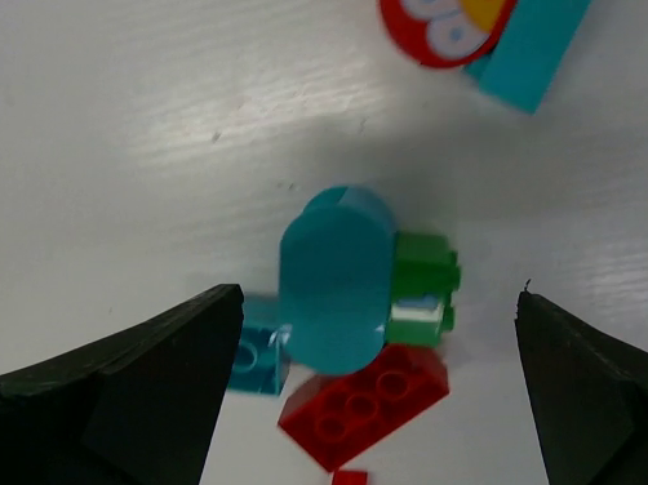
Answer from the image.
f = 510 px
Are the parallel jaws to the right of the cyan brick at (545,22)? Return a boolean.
false

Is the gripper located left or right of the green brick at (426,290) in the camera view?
left

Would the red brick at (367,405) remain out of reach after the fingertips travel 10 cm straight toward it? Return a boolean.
false

